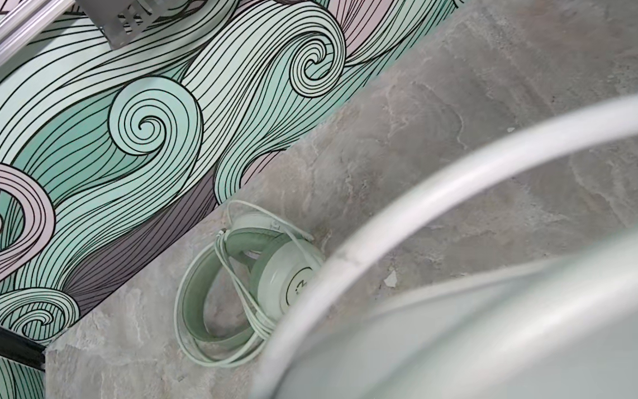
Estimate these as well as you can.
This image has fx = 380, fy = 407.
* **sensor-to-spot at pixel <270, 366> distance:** 0.078 meters
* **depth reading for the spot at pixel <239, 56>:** 0.590 meters
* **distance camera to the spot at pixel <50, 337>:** 0.648 meters
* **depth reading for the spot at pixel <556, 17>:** 0.647 meters
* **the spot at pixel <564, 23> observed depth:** 0.635 meters
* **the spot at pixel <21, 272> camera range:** 0.558 meters
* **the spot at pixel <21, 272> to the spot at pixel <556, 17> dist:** 0.932 meters
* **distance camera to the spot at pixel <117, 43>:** 0.357 meters
